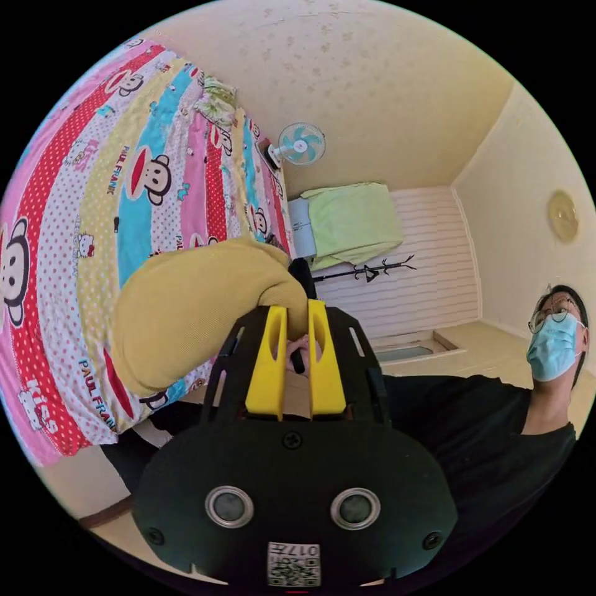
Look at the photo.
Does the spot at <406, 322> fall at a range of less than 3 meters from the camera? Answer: Yes
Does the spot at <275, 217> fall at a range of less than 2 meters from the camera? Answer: Yes
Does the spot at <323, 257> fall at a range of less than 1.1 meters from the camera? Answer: No
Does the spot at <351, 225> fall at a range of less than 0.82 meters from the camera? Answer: No
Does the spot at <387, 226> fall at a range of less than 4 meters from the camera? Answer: Yes
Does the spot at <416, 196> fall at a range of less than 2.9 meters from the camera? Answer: Yes
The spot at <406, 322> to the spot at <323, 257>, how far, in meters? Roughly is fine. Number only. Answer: 1.5
